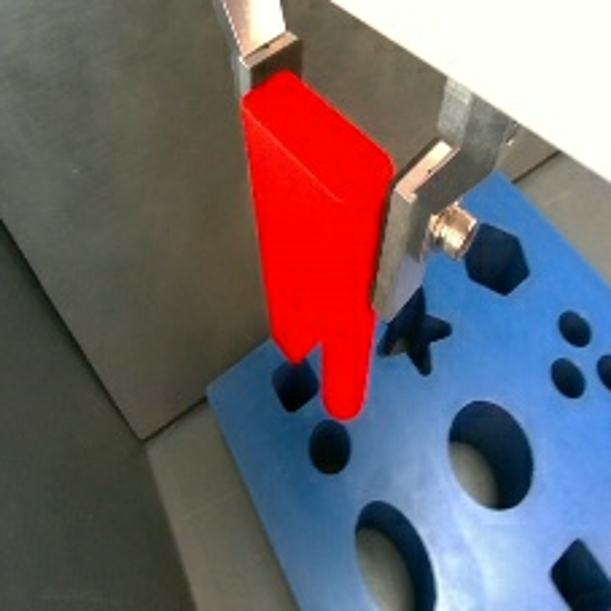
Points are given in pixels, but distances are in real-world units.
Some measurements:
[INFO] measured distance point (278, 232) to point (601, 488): 18.9 centimetres
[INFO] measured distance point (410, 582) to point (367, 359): 12.6 centimetres
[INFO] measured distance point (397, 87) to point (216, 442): 22.1 centimetres
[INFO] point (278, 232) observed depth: 14.5 centimetres
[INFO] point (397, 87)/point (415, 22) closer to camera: point (415, 22)
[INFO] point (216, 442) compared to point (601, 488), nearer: point (601, 488)
